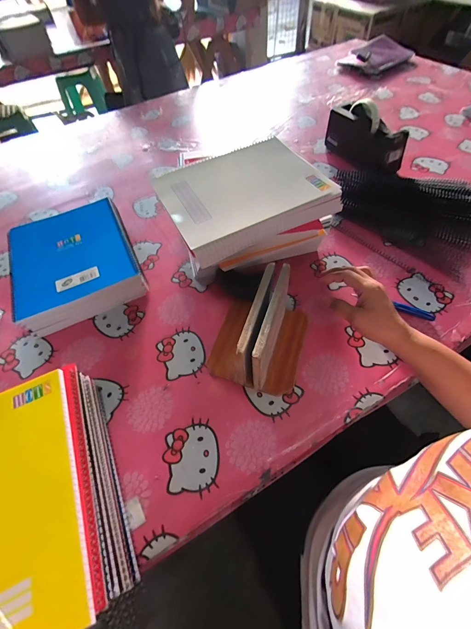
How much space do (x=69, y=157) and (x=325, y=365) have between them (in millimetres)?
928

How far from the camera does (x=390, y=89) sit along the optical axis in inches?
38.83

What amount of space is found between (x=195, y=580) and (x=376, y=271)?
0.929m

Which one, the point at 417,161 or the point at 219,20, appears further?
the point at 219,20

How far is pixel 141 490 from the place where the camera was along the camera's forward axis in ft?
1.196

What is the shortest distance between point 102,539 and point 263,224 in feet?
1.356

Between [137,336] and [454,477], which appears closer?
[454,477]

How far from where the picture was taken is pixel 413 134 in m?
0.813

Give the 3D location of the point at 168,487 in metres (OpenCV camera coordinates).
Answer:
(-0.085, 0.220, 0.364)

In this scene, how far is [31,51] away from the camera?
143.9 centimetres

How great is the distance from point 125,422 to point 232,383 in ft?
0.530

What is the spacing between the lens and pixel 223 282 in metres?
0.546

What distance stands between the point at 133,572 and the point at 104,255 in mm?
455

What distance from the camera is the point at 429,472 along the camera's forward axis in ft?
0.787

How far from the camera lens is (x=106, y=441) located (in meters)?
0.386

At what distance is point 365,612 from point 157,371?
353mm

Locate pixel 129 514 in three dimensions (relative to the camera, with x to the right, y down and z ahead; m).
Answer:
(-0.130, 0.243, 0.349)

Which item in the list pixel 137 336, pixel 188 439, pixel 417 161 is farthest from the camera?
pixel 417 161

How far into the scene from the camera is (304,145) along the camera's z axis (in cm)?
79.3

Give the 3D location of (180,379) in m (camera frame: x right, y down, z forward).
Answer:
(-0.084, 0.100, 0.442)

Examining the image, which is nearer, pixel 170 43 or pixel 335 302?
pixel 335 302

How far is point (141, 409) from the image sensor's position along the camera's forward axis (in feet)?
1.382

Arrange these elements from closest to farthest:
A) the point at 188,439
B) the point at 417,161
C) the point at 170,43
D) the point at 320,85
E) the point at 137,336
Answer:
the point at 188,439 → the point at 137,336 → the point at 417,161 → the point at 320,85 → the point at 170,43
